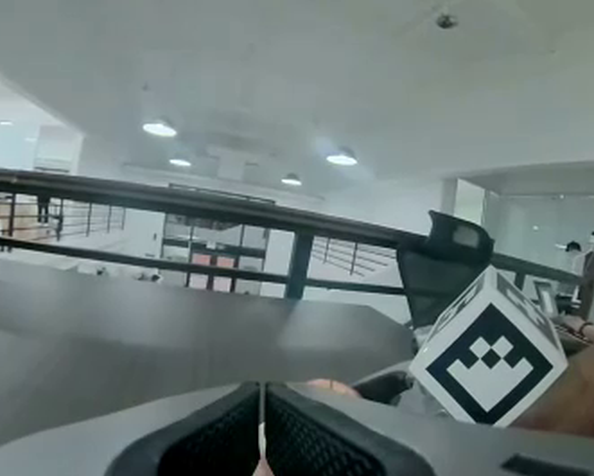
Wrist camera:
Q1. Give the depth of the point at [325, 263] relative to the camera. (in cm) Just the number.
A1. 660.5

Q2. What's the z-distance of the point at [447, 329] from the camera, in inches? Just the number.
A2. 5.4

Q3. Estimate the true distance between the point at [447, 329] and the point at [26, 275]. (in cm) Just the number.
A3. 80.1

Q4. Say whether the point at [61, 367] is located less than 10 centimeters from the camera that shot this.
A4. no

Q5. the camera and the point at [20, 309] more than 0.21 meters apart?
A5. yes

